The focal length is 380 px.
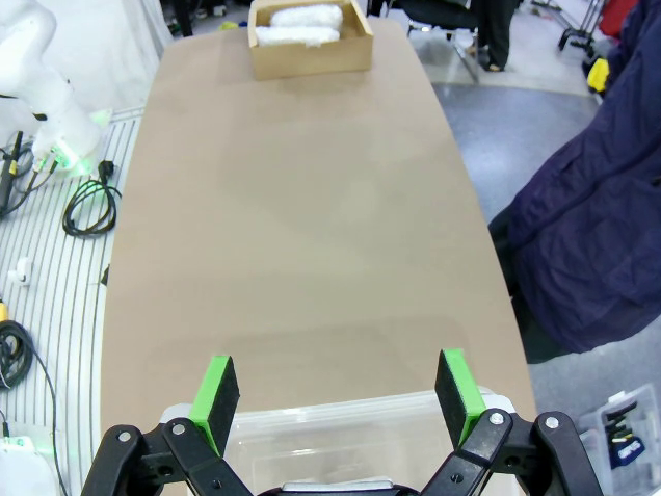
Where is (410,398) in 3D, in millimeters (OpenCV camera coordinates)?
(94, 177, 416)

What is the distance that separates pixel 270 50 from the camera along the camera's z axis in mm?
661

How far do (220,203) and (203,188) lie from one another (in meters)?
0.047

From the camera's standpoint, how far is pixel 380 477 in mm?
400

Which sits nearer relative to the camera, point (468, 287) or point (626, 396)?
point (468, 287)

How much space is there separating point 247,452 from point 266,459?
0.025 metres

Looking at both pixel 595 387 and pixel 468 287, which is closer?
pixel 468 287

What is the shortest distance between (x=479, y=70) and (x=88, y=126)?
230.4 cm

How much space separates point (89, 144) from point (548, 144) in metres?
2.219

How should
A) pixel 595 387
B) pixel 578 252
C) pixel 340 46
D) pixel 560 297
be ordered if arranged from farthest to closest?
pixel 595 387
pixel 340 46
pixel 560 297
pixel 578 252

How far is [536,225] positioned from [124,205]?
704 millimetres

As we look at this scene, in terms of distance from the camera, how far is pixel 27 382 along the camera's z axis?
21.81 inches

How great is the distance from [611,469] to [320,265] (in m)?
1.557

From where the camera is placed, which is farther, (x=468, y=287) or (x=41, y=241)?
(x=41, y=241)

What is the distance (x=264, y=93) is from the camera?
2.318ft

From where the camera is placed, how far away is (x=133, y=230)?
0.560m

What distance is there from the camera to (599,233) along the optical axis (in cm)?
45.1

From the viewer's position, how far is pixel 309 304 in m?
0.504

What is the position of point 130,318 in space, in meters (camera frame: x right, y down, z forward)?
(-0.290, 0.101, 0.491)

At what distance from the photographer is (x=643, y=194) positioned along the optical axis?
1.205 ft

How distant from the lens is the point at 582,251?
19.05 inches

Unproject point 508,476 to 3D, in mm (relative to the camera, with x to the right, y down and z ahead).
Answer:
(228, 291, 384)

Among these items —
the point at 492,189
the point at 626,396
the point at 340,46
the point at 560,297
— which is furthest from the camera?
the point at 492,189
